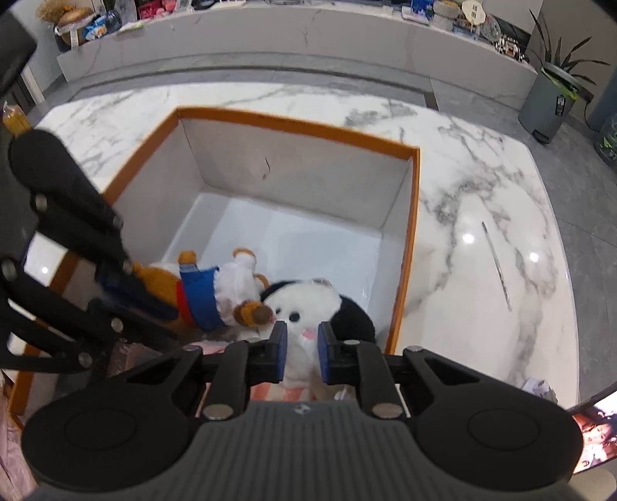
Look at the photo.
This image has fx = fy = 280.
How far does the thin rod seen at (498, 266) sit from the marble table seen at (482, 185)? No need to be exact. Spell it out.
thirteen centimetres

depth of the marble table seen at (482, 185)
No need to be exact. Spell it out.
thirty-four centimetres

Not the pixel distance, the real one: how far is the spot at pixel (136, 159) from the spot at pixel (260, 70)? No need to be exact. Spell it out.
one hundred forty-three centimetres

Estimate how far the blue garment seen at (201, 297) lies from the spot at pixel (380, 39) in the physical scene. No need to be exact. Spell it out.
one hundred sixty-four centimetres

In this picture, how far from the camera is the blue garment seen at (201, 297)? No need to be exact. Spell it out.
nineteen centimetres

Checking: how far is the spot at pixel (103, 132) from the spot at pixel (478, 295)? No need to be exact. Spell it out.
sixty-four centimetres

